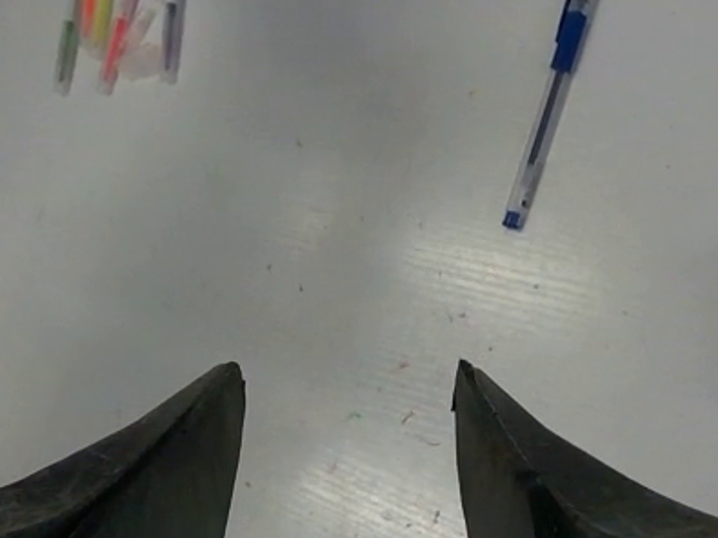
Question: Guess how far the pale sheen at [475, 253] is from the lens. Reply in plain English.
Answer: The camera's distance to the pale sheen at [475, 253] comes out to 37.2 cm.

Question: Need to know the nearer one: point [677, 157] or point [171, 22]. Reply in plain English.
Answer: From the camera's viewpoint, the closer of point [677, 157] and point [171, 22] is point [677, 157].

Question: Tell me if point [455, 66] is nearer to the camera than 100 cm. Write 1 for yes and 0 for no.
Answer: 1

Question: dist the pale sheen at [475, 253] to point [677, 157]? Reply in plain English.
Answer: The actual distance between the pale sheen at [475, 253] and point [677, 157] is close to 10.7 cm.

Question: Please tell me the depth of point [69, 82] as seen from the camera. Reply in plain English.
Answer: The camera is separated from point [69, 82] by 53.1 cm.

